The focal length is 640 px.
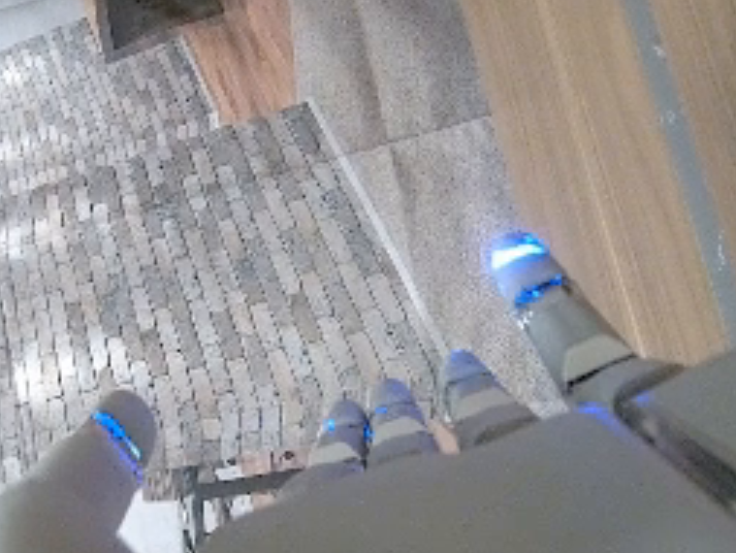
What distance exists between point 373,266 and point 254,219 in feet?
0.372

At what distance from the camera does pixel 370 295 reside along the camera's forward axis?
0.572m

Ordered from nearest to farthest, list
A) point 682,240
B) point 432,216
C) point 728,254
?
point 728,254 < point 682,240 < point 432,216

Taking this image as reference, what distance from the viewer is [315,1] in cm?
58.3

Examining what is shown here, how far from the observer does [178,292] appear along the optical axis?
1.902 ft

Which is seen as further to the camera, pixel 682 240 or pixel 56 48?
pixel 56 48

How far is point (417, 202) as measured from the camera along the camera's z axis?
0.569 m

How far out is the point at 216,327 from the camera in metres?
0.578

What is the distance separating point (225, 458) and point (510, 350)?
0.851 feet

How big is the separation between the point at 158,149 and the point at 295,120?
0.132m

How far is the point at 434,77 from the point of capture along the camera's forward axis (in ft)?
1.878

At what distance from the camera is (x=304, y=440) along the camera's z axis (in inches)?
22.46

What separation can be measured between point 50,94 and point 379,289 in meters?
0.364

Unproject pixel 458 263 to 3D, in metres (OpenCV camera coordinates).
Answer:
(0.068, -0.009, 0.563)

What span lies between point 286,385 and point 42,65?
14.74 inches

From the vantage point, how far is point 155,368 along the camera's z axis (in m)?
0.579

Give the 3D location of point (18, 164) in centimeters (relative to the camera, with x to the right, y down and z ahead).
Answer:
(-35.0, -10.5, 59.2)

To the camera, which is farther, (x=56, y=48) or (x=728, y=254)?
(x=56, y=48)

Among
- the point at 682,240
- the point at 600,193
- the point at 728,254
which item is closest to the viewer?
the point at 728,254

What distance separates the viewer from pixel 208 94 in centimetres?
58.1

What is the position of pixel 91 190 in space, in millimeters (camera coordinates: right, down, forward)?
(-269, -77, 587)

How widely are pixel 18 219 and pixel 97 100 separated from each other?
0.135m
